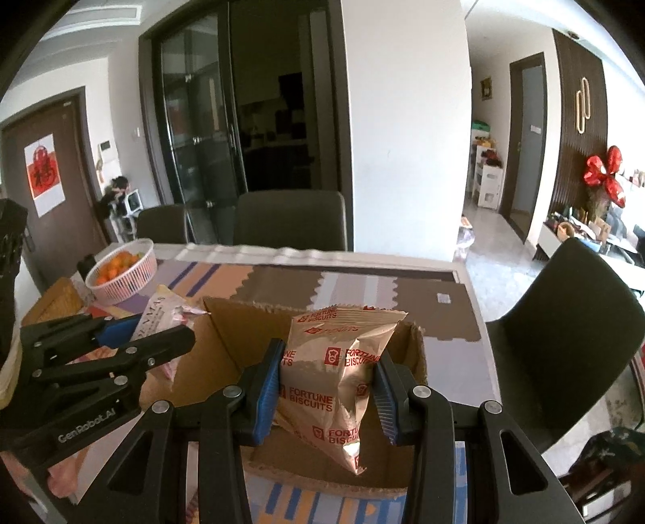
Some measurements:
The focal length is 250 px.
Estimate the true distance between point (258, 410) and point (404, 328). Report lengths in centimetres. It comes to 17.3 centimetres.
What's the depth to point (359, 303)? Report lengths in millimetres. 458 millimetres from the camera.
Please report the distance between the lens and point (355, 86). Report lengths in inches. 36.2 inches from the camera.
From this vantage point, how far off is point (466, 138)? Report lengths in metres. About 0.928 metres from the camera.
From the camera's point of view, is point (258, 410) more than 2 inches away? yes
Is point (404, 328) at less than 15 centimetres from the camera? no
